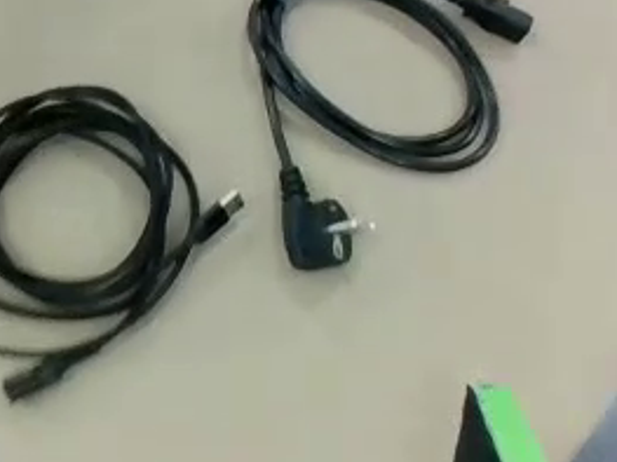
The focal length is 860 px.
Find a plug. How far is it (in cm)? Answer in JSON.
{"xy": [320, 231], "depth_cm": 45.3}
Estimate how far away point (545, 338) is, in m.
0.462
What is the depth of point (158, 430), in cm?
44.6
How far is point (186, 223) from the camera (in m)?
0.478
